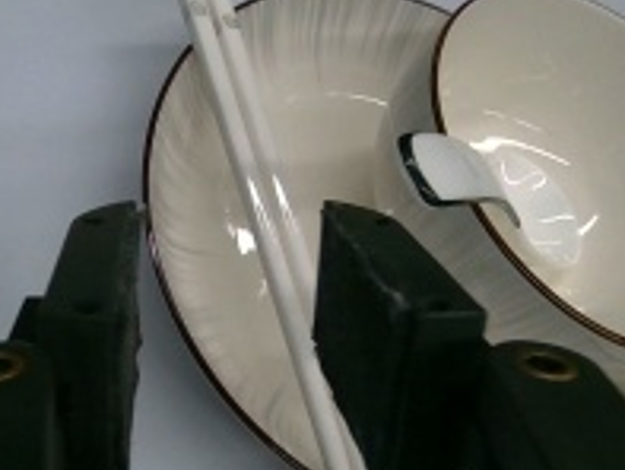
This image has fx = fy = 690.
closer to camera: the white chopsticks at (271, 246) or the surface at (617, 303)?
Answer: Should be the white chopsticks at (271, 246).
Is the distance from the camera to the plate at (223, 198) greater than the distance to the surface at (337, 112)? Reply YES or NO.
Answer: NO
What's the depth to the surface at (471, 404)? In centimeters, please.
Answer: Looks like 8.3 cm.
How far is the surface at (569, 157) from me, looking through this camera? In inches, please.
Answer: Estimated at 9.9 in.
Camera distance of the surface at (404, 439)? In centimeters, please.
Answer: Roughly 8.5 cm from the viewpoint.
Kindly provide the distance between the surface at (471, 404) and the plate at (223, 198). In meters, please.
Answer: They're about 0.149 m apart.
